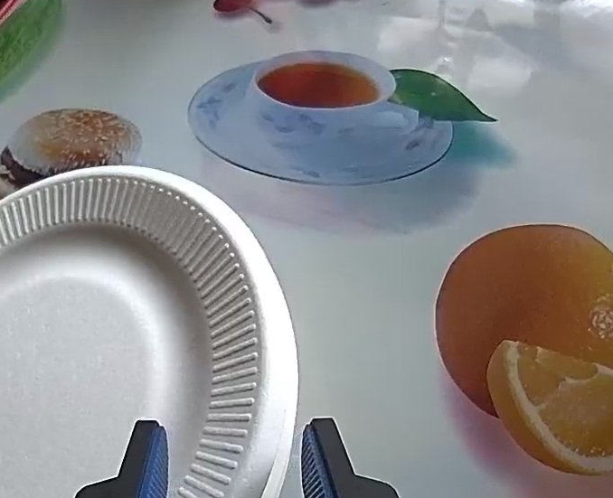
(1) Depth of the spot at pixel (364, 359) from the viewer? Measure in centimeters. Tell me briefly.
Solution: The camera is separated from the spot at pixel (364, 359) by 16.2 cm.
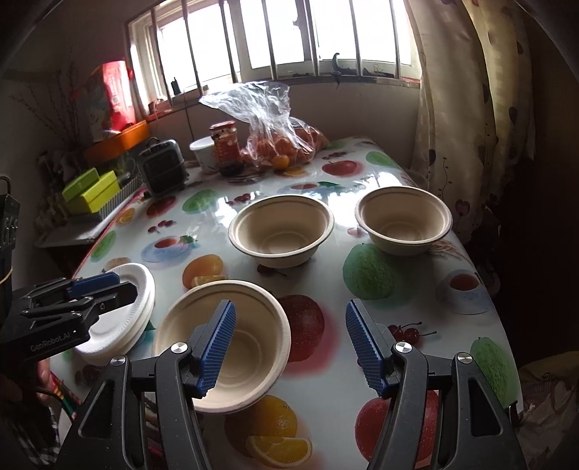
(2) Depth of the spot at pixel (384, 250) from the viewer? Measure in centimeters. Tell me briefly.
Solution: The camera is separated from the spot at pixel (384, 250) by 25.7 cm.
